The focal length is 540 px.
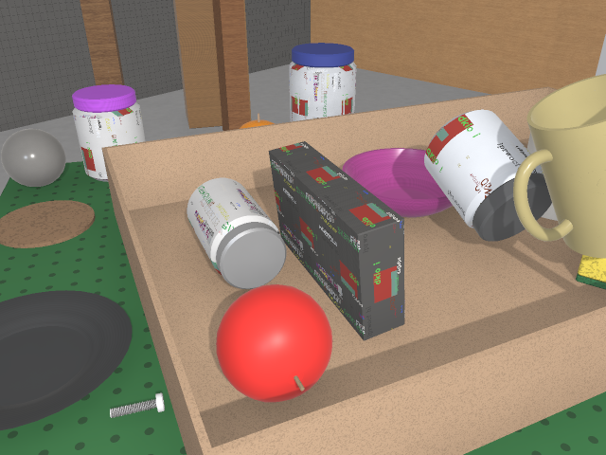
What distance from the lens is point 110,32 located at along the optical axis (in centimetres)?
185.5

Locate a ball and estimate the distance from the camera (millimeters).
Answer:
(33,157), 606 millimeters

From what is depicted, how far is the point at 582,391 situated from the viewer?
34.2 cm

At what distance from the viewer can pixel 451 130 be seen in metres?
0.48

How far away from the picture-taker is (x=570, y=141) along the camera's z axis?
0.37 meters

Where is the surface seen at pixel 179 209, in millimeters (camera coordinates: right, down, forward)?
(-133, -19, 586)

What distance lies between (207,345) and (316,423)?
167mm

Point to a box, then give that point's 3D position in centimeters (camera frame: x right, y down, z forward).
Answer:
(342, 238), at (2.8, 0.8, 37.8)

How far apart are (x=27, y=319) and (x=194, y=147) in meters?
0.25

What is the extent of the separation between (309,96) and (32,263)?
1.124 ft

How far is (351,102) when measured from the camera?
0.66m

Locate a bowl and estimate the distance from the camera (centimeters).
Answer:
(399, 180), 63.1 centimeters

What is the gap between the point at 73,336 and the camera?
1.328 feet

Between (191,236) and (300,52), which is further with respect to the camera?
(300,52)

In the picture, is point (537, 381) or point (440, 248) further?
point (440, 248)

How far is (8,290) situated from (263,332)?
27.3cm

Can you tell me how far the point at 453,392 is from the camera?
0.28 meters

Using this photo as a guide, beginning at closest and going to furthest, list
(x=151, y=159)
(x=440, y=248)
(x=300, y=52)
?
(x=440, y=248), (x=151, y=159), (x=300, y=52)

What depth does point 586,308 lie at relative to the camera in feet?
1.41

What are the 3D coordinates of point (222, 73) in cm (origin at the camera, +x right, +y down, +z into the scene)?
(-42.0, -80.0, 282.9)

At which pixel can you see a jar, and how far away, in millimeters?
[484,173], 449 millimeters
